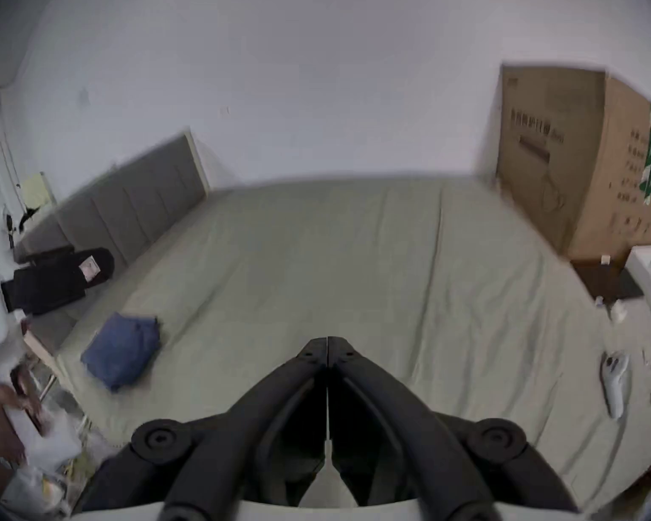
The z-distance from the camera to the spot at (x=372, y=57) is 0.702 m.
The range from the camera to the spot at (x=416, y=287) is 0.485 m.
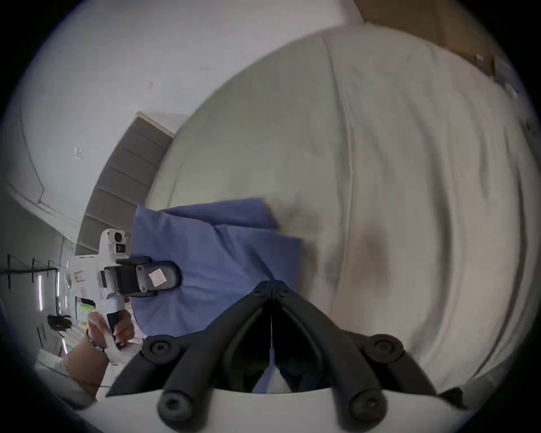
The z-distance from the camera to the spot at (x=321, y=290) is 0.122 m.
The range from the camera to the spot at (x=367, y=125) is 0.144 m.
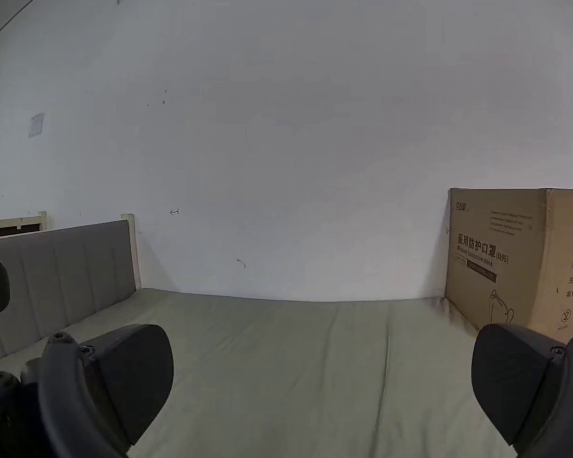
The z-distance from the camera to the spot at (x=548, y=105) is 0.809 m.
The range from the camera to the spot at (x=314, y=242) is 1.131 m.
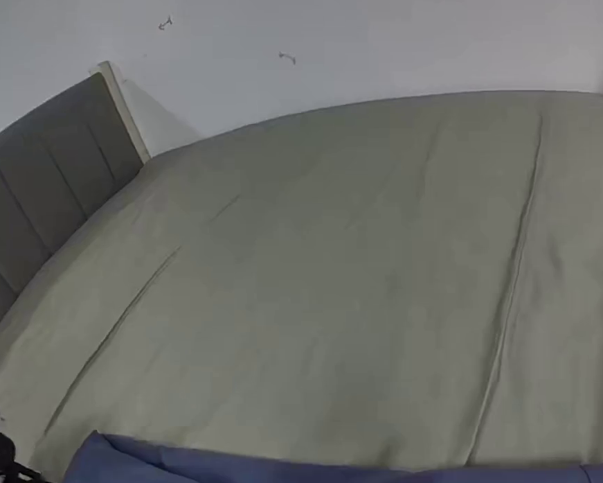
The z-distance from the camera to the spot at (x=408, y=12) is 0.868 m.
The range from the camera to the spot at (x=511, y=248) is 0.375 m.
